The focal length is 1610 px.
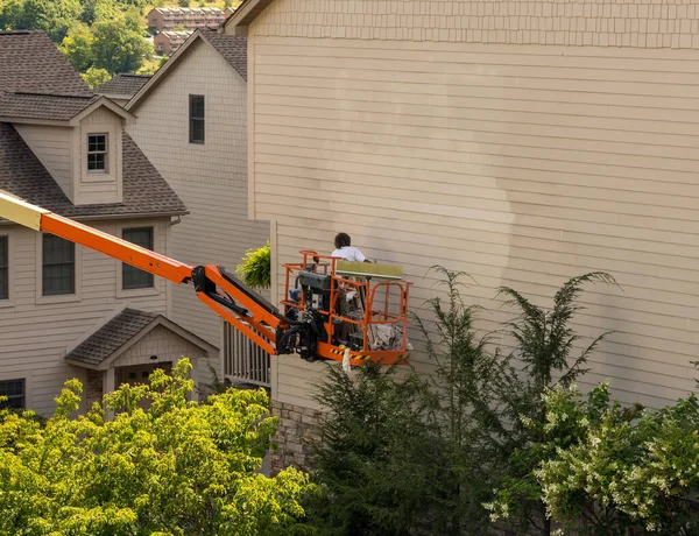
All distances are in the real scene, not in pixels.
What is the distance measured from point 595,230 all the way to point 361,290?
13.1 feet

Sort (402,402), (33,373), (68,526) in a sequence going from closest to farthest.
1. (68,526)
2. (402,402)
3. (33,373)

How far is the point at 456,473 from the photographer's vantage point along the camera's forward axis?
74.4ft

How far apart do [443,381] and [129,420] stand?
5.31m

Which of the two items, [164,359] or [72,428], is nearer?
[72,428]

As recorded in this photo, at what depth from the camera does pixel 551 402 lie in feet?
68.6

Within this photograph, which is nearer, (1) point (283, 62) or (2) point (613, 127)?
(2) point (613, 127)

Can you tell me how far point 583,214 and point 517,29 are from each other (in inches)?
119

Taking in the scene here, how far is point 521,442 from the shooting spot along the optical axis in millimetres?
22547

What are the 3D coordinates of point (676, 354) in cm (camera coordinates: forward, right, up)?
(2208, 449, -119)

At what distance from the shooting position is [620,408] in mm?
21703

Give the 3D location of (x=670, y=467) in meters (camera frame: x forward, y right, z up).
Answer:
(19.11, 3.82, -2.38)

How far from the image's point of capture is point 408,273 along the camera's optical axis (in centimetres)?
2589

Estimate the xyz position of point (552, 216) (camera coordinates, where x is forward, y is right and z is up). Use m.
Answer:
(23.66, 2.99, 0.76)

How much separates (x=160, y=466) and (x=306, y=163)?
8084 mm

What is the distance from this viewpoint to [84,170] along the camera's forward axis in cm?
3806

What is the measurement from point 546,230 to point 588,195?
93 centimetres

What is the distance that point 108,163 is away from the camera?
127 ft

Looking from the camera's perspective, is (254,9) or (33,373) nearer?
(254,9)

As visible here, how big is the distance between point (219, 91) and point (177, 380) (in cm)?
2277

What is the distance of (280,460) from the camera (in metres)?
29.0

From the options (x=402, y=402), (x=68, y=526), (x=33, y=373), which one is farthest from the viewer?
(x=33, y=373)

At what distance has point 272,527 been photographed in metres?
21.6
